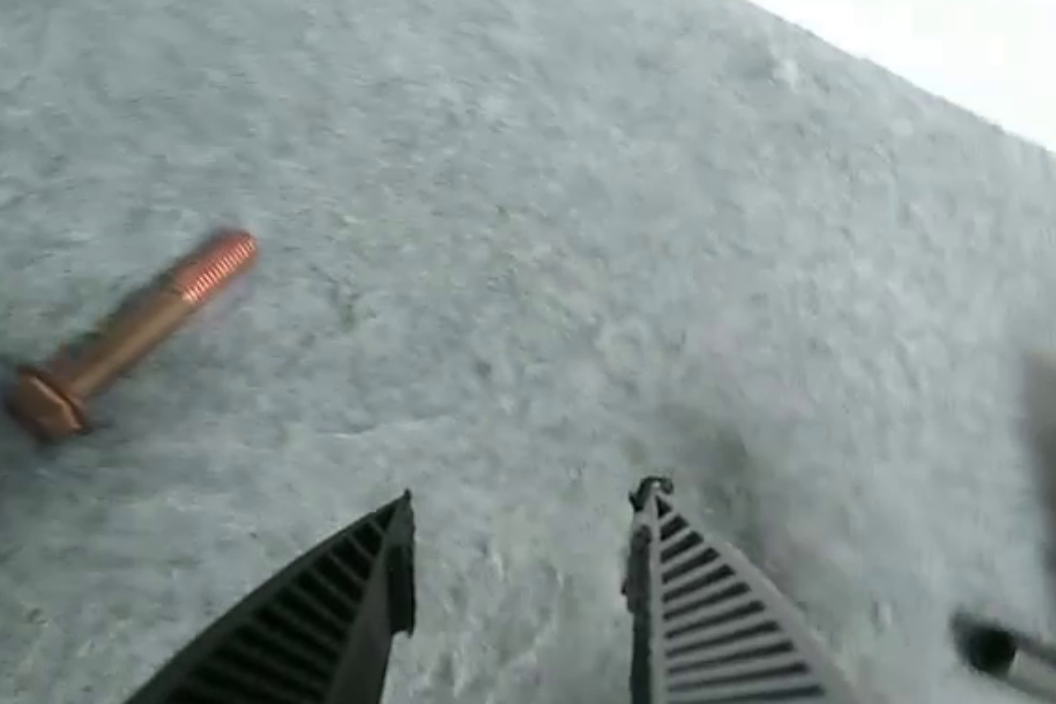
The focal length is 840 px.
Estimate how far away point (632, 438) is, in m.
0.257
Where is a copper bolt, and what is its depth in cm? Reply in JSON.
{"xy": [131, 334], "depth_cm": 20.2}
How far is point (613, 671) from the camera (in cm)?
22.6
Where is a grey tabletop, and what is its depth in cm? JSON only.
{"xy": [652, 207], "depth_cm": 29.8}
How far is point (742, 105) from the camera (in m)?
0.336
